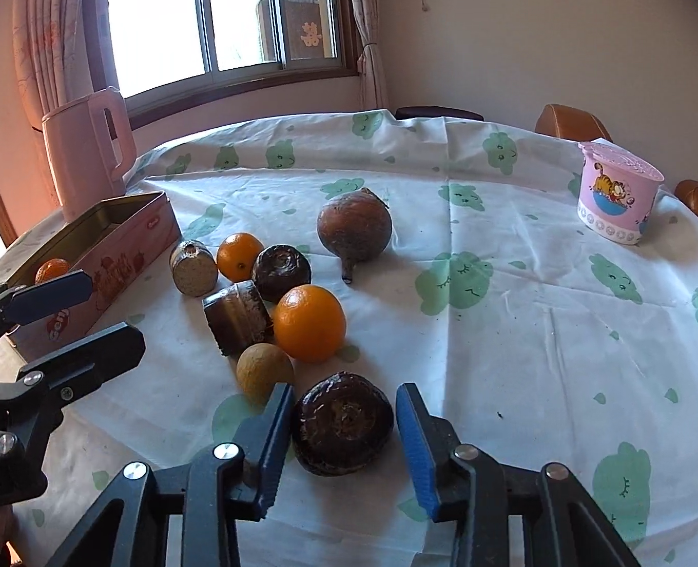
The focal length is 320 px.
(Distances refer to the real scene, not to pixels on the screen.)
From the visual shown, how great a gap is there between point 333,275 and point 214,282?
0.083 m

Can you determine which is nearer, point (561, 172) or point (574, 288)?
point (574, 288)

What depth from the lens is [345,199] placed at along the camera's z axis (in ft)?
0.651

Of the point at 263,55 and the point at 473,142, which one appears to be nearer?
the point at 473,142

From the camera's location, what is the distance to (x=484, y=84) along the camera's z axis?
5.930 ft

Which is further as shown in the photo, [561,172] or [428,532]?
[561,172]

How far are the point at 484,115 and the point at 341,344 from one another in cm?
243.1

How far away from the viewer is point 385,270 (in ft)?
0.675

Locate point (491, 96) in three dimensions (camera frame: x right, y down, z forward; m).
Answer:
(1.035, -1.386, 1.832)

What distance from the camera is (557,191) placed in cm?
31.1

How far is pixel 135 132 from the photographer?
954 mm

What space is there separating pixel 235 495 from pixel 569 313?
0.203 metres

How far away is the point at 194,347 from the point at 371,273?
0.119 metres

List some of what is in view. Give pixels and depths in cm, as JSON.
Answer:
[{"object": "dark round fruit", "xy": [343, 431], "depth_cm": 10.0}, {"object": "small tan fruit", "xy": [265, 372], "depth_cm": 12.6}]

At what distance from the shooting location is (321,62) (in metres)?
1.747

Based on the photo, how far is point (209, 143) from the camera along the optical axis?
1.409 feet

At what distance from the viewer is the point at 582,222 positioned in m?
0.264

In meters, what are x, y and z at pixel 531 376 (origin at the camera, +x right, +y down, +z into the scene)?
(0.092, 0.045, 0.134)
